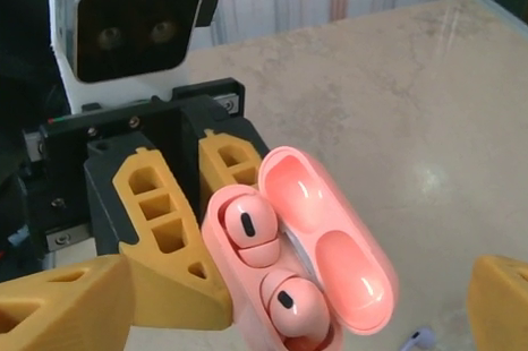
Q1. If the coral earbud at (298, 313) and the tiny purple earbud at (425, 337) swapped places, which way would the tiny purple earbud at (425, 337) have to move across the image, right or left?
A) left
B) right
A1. A

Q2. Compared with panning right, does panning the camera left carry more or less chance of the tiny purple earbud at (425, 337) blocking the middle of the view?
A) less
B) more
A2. A

